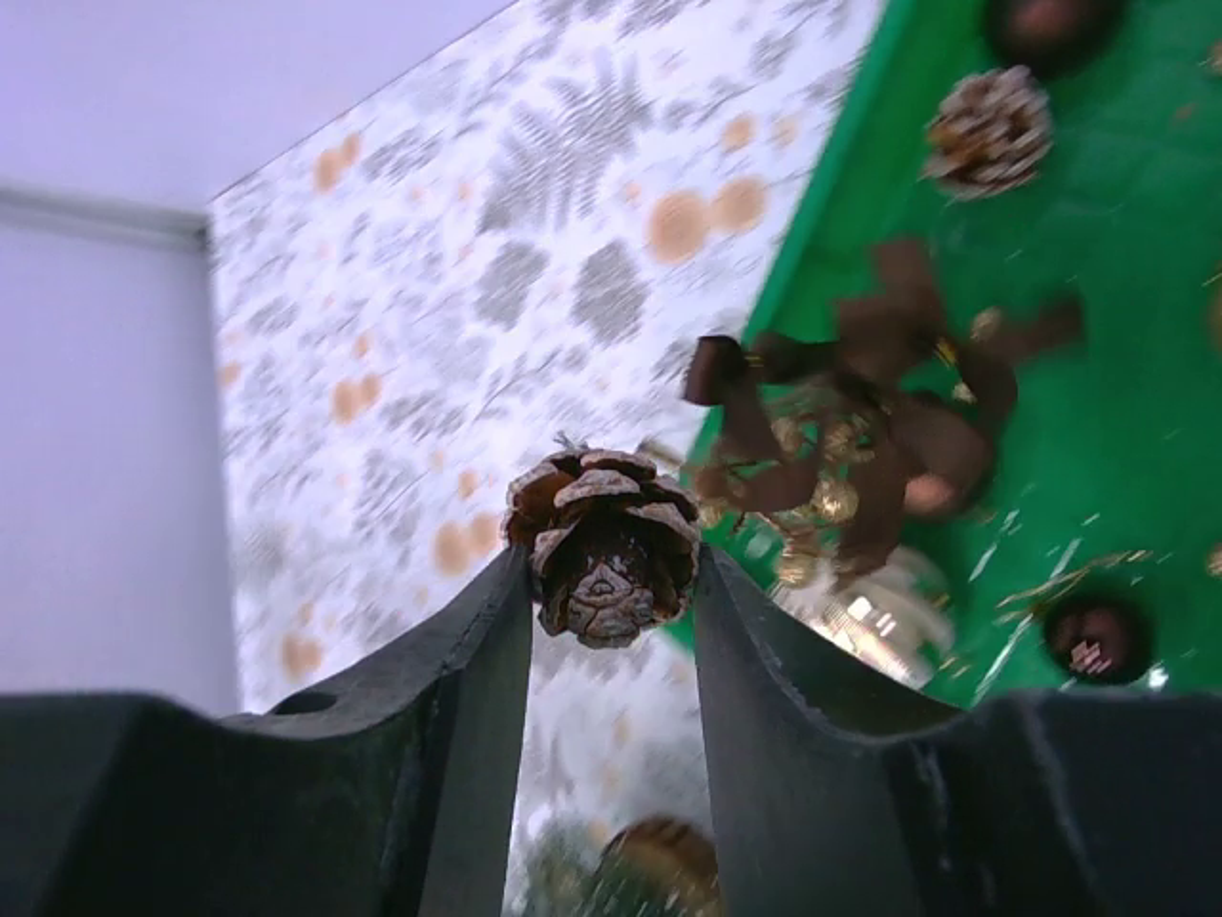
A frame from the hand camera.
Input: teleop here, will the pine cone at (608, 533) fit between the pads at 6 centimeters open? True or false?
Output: True
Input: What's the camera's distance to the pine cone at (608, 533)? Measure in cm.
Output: 13.7
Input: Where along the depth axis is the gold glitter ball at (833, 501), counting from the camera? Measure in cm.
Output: 28.2
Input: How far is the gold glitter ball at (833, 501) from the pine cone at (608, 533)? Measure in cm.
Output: 16.7
